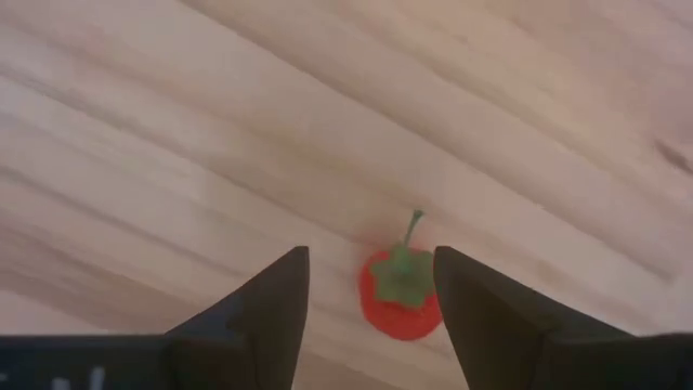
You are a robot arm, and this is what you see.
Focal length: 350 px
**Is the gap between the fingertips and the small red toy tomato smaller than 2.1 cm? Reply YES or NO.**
NO

